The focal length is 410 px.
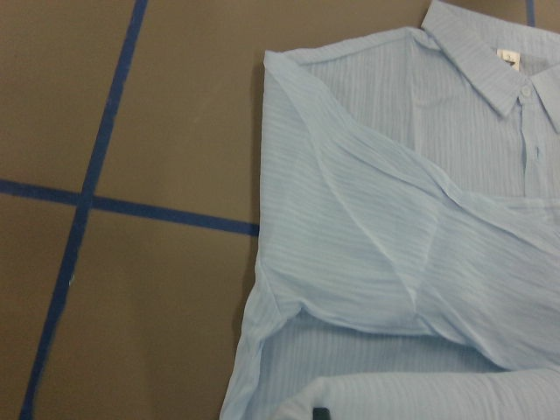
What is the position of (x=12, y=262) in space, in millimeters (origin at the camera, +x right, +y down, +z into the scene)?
(-182, 34, 276)

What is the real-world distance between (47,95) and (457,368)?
38.6 centimetres

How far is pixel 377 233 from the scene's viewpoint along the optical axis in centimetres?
34.3

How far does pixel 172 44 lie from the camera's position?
360 mm

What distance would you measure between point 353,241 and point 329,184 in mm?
54

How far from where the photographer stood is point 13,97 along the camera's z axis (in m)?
0.31

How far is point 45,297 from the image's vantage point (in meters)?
0.27

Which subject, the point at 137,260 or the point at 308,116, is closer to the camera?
the point at 137,260

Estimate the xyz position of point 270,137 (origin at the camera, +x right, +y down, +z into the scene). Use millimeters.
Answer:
(-8, -64, 349)

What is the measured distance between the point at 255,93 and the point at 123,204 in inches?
5.89

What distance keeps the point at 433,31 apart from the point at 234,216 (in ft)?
0.99

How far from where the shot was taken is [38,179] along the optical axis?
0.30m

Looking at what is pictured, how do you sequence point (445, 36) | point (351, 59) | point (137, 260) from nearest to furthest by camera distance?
point (137, 260) → point (351, 59) → point (445, 36)

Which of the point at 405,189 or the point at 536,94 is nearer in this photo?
the point at 405,189

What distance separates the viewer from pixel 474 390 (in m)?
0.26

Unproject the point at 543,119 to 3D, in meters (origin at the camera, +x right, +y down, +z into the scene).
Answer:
(0.277, -0.098, 0.426)

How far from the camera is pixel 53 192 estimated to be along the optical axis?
0.974 feet

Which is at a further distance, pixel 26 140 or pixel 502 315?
pixel 502 315

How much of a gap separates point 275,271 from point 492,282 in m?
0.19

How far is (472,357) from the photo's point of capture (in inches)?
12.77

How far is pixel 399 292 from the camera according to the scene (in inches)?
12.94

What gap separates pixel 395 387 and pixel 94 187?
24.9 centimetres

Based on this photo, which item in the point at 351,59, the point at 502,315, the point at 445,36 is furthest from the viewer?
the point at 445,36
